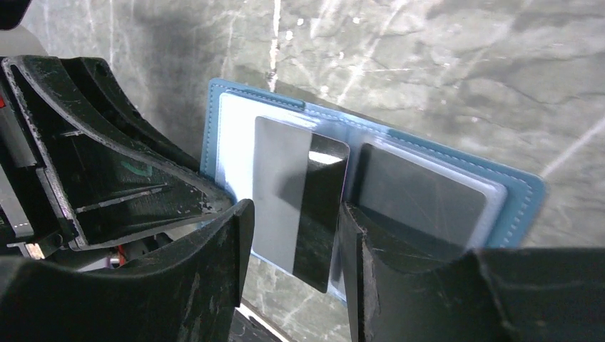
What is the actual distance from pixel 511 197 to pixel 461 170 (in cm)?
1.9

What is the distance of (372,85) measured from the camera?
13.0 centimetres

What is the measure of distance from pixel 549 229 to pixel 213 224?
0.391 feet

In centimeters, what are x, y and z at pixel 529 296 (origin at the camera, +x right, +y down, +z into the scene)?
(2.3, 1.3, 3.2)

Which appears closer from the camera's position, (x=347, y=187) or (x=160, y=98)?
(x=347, y=187)

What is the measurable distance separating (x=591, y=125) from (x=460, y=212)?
0.155 feet

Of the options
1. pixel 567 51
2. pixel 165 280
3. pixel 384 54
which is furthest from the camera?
pixel 384 54

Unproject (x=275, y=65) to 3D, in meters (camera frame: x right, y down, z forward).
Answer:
(-0.017, -0.053, 0.158)

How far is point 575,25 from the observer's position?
0.089 m

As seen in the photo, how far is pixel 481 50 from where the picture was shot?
10.4 centimetres

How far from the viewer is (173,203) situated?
17.6 centimetres

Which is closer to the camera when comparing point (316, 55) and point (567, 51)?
point (567, 51)

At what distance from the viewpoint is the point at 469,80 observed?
0.356ft

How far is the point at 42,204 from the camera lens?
157 millimetres

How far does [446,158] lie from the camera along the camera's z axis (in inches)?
4.63

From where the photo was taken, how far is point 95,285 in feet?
0.144

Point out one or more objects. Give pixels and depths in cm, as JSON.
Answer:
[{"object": "card holder", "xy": [221, 122], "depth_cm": 17.1}]

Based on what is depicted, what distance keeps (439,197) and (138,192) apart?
0.496 feet
